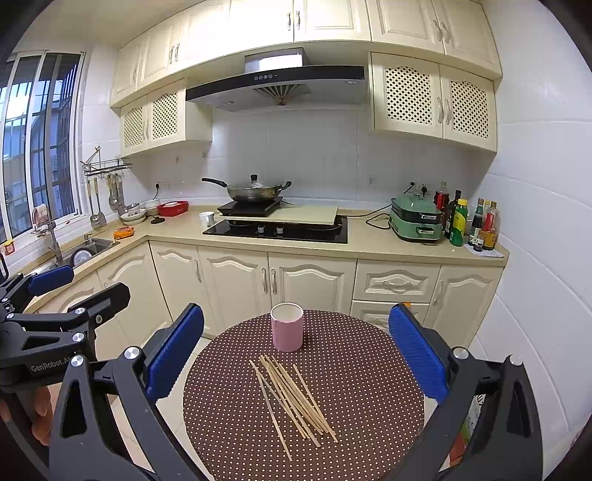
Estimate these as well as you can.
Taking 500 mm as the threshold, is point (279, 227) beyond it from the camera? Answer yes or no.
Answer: Yes
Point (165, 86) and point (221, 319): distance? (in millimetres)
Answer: ~1586 mm
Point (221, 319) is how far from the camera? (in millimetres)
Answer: ~1293 mm
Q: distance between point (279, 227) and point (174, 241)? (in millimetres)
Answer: ~602 mm
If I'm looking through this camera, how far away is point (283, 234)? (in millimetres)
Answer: ~1123 mm
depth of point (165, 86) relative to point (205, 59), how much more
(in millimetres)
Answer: ~206 mm
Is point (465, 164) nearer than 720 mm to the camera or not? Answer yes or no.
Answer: No
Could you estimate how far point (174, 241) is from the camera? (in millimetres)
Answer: ~1149 mm
